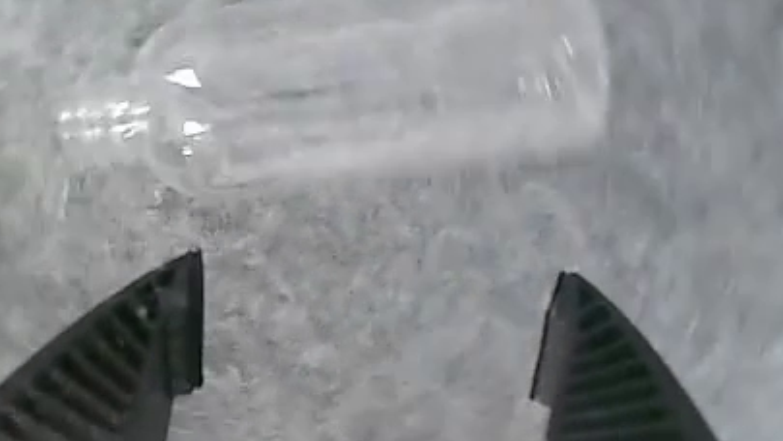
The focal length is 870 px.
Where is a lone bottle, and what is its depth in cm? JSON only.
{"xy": [374, 88], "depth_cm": 21.4}
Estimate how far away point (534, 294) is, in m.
0.23
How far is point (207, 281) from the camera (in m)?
0.23
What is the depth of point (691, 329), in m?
0.24
